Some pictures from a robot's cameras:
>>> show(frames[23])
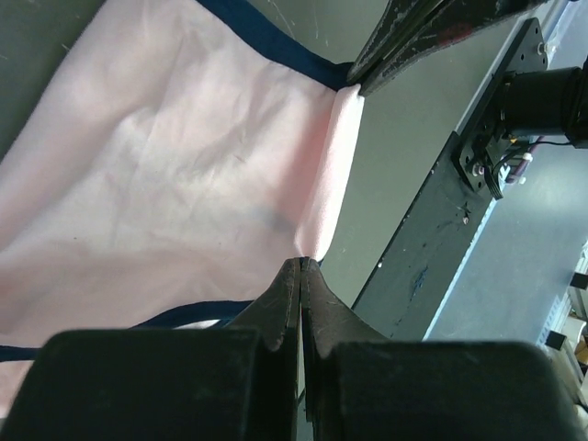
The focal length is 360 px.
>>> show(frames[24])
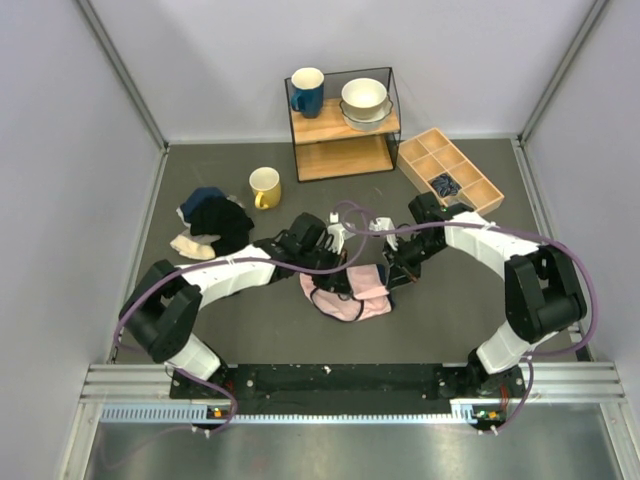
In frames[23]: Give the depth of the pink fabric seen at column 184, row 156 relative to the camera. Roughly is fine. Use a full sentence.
Looking through the camera, the pink fabric seen at column 184, row 156 is about 16 cm away.

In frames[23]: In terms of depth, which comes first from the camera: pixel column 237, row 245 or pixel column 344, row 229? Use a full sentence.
The nearer to the camera, of pixel column 237, row 245 and pixel column 344, row 229, is pixel column 237, row 245.

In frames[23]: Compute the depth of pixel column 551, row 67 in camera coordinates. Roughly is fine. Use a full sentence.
The distance between the lens and pixel column 551, row 67 is 44 cm.

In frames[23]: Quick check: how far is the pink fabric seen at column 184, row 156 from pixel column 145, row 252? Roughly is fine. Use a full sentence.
Measured point to point, the pink fabric seen at column 184, row 156 and pixel column 145, row 252 are 5 cm apart.

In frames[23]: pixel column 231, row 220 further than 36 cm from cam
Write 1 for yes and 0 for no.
0

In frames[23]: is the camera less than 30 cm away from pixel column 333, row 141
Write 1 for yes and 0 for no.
1

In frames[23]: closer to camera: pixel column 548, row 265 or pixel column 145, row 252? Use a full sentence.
In the depth comparison of pixel column 548, row 265 and pixel column 145, row 252, the closer one is pixel column 145, row 252.

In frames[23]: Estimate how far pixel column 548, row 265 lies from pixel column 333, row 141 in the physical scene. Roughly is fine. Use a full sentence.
A string stretched from pixel column 333, row 141 to pixel column 548, row 265 would measure 57 cm.

